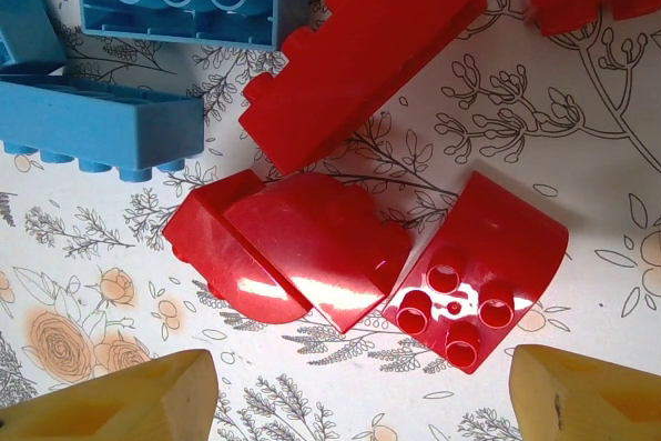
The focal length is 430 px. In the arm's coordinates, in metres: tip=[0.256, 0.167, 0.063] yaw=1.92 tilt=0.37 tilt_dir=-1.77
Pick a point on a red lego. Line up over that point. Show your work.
Red lego: at (489, 263)
Spot straight below the gripper: (397, 302)
Offset right in the picture ≈ 0.024 m
Offset up in the picture ≈ 0.014 m
Picture right, in the arm's axes = (cos(yaw), sin(yaw)) = (cos(1.92), sin(1.92)) = (-0.342, 0.940)
Picture up, in the arm's axes = (-sin(yaw), cos(yaw)) = (-0.940, -0.342)
Move = offset right × picture right + offset up × picture up = 0.024 × (-0.342, 0.940) + 0.014 × (-0.940, -0.342) = (-0.021, 0.018) m
New position = tip + move = (0.256, 0.167) + (-0.021, 0.018) = (0.235, 0.185) m
Length of the move = √((-0.021)² + 0.018²) = 0.028 m
Lined up before moving (within 0.02 m)? 0.028 ≥ 0.02, so no
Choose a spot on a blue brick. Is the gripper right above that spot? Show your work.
Blue brick: at (134, 130)
Spot straight below the gripper: (397, 302)
Offset right in the picture ≈ -0.073 m
Offset up in the picture ≈ 0.048 m
Picture right, in the arm's axes = (cos(yaw), sin(yaw)) = (cos(1.92), sin(1.92)) = (-0.342, 0.940)
Picture up, in the arm's axes = (-sin(yaw), cos(yaw)) = (-0.940, -0.342)
Move = offset right × picture right + offset up × picture up = -0.073 × (-0.342, 0.940) + 0.048 × (-0.940, -0.342) = (-0.020, -0.085) m
New position = tip + move = (0.256, 0.167) + (-0.020, -0.085) = (0.236, 0.082) m
Length of the move = √((-0.020)² + (-0.085)²) = 0.087 m
Lined up (within 0.02 m)? 0.087 ≥ 0.02, so no
